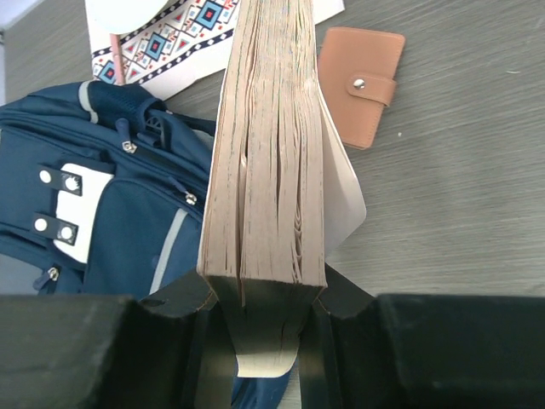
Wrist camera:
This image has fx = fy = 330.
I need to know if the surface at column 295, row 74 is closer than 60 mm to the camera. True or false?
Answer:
false
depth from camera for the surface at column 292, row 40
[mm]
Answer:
112 mm
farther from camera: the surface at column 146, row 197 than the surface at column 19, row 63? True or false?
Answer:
false
